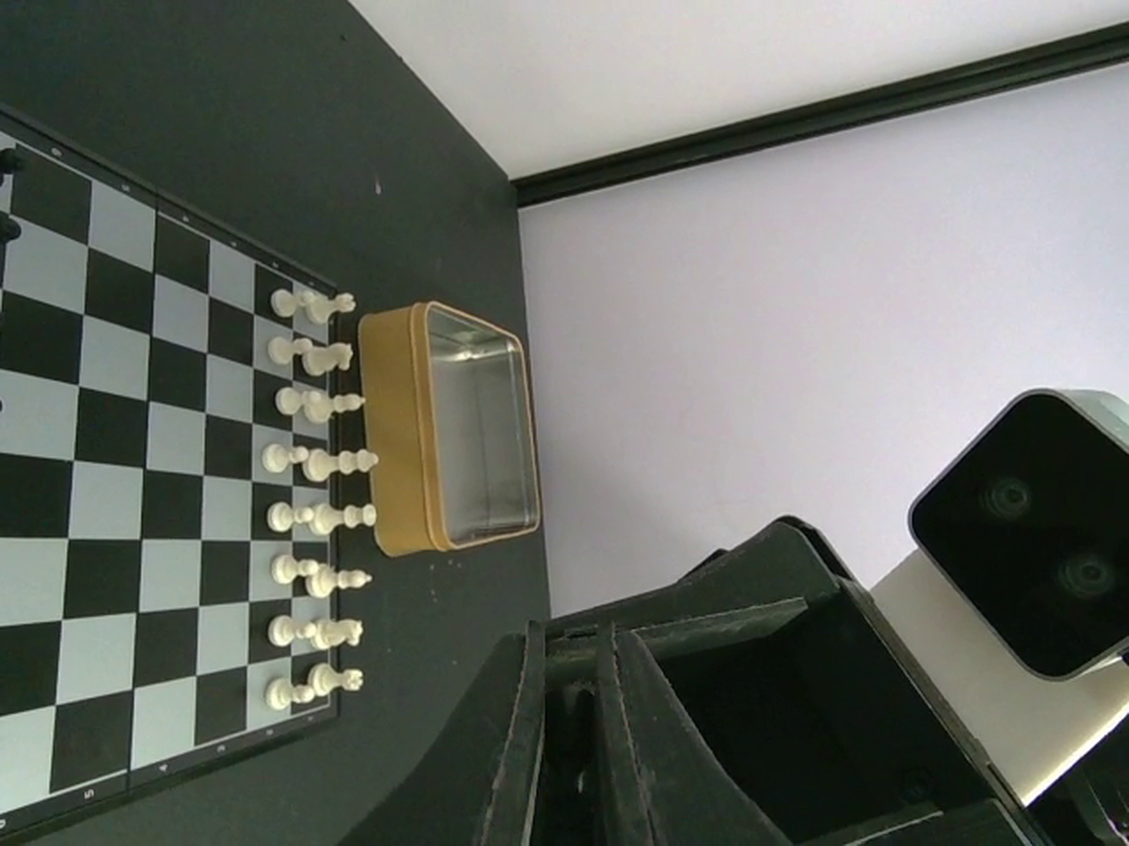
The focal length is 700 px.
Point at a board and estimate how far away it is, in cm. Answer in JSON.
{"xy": [138, 378], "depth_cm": 31.2}
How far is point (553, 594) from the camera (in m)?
0.849
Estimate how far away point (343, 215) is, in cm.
50.7
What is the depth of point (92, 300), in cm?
29.5
